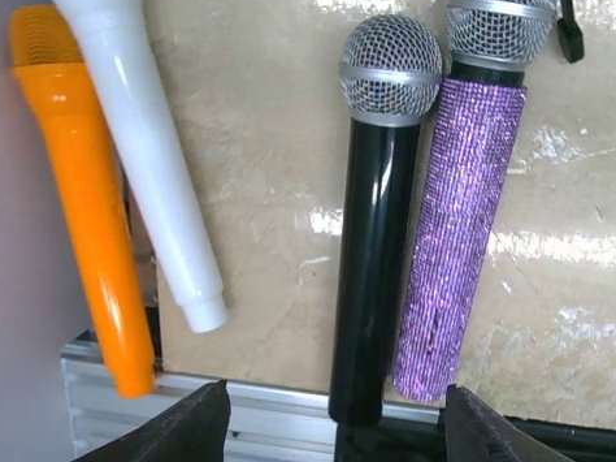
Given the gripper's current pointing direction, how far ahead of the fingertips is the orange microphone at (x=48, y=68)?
About 7.8 inches.
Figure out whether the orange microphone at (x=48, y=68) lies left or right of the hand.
Left.
